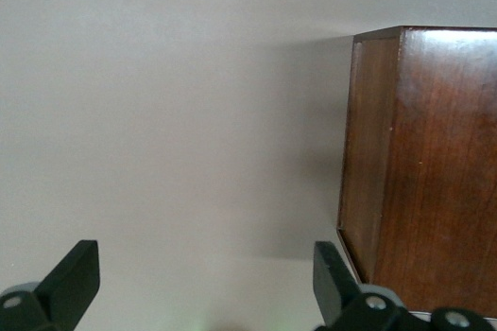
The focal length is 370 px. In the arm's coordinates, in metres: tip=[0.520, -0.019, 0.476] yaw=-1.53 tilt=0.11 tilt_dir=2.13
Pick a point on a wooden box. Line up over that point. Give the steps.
Wooden box: pixel (435, 205)
Going straight down, the gripper lands at: (248, 119)
Error right in the image ≈ 0.223 m
Error up in the image ≈ -0.075 m
Image right, in the arm's axes = (cos(yaw), sin(yaw)) = (cos(-1.53), sin(-1.53)) = (0.041, -0.999)
Image up, in the arm's axes = (-sin(yaw), cos(yaw)) = (0.999, 0.041)
Move = error right × image right + error up × image up = 0.223 × (0.041, -0.999) + (-0.075) × (0.999, 0.041) = (-0.066, -0.226) m
New position = tip + move = (0.520, -0.019) + (-0.066, -0.226) = (0.454, -0.245) m
Length of the move = √((-0.066)² + (-0.226)²) = 0.235 m
Lined up already (within 0.02 m)? 0.235 ≥ 0.02, so no
